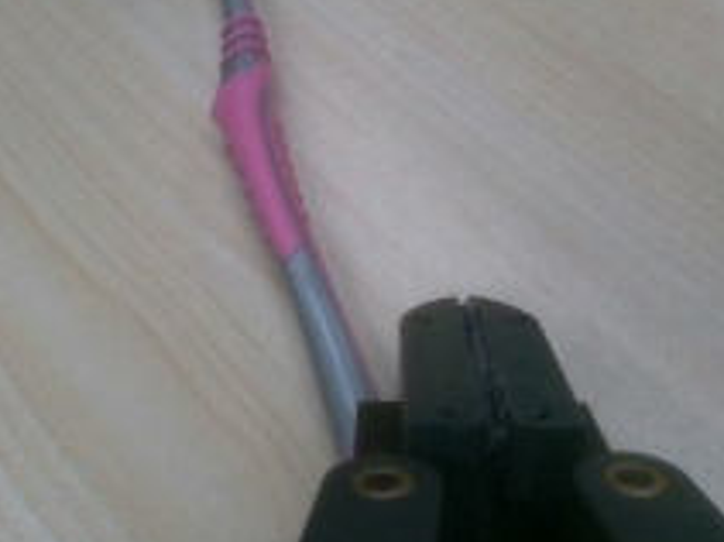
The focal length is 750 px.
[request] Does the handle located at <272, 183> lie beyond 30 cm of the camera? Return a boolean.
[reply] false
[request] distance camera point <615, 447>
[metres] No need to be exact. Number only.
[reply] 0.11
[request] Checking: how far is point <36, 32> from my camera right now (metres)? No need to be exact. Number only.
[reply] 0.16
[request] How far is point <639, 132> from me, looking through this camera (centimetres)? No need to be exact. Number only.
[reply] 13
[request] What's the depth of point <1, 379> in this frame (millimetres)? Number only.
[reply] 128
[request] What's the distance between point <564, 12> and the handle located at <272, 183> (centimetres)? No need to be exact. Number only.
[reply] 7
